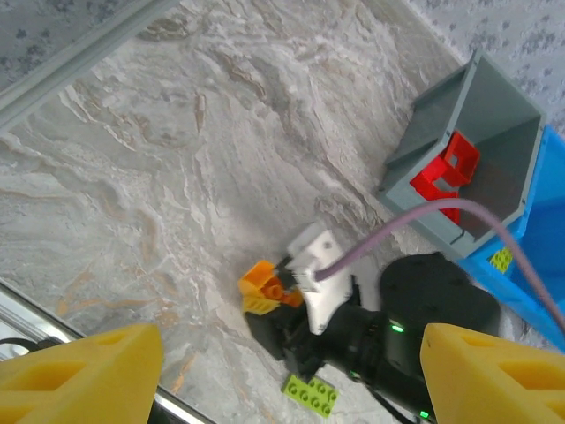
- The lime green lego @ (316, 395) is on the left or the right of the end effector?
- right
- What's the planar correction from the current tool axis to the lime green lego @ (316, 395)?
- 30 mm right, 283 mm down
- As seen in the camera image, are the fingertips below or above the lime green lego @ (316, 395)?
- above
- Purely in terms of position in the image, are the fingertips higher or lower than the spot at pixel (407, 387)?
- higher
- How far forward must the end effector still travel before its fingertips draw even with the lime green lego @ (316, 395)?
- about 194 mm
